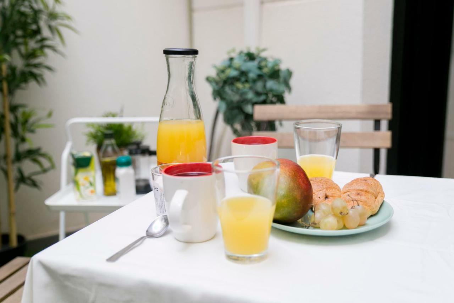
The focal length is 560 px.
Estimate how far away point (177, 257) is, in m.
0.856
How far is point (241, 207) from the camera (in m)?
0.830
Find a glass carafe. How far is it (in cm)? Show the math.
Pixel: (181, 112)
Opposite edges: (180, 48), (181, 162)
Apparent size = sqrt((181 - 180)^2 + (162 - 48)^2) = 114 px
True size ≈ 22.4 cm
Distance from the camera = focal length * true size / apparent size = 560 * 22.4 / 114 = 110.0 cm
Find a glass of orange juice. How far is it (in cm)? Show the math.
Pixel: (245, 204)
Opposite edges: (245, 155), (245, 262)
Apparent size = 262 - 155 = 107 px
True size ≈ 15.8 cm
Distance from the camera = focal length * true size / apparent size = 560 * 15.8 / 107 = 82.7 cm
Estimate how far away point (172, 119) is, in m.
1.108
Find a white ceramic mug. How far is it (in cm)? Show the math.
Pixel: (190, 201)
Opposite edges: (186, 163), (196, 242)
Apparent size = sqrt((196 - 186)^2 + (242 - 163)^2) = 80 px
True size ≈ 12.5 cm
Distance from the camera = focal length * true size / apparent size = 560 * 12.5 / 80 = 87.5 cm
